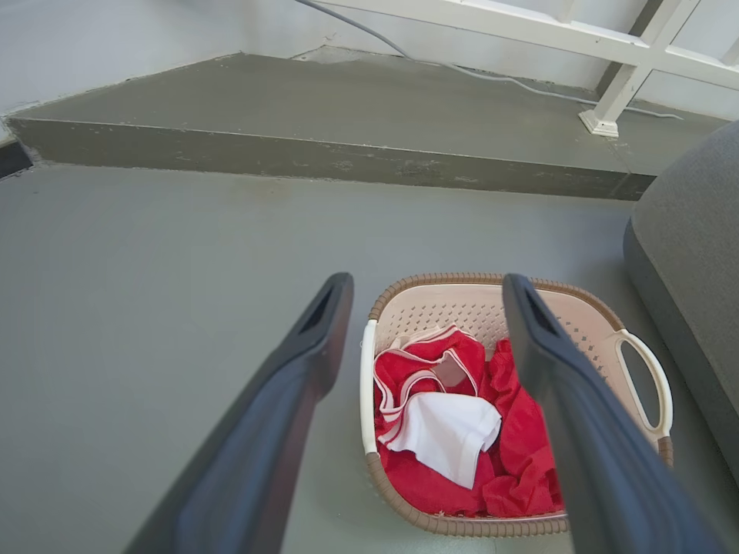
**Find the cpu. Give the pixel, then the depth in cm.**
The camera can't see the cpu from here.

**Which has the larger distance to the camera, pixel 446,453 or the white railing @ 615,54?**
the white railing @ 615,54

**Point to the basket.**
460,304

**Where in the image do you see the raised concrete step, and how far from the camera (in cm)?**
322,153, 60cm

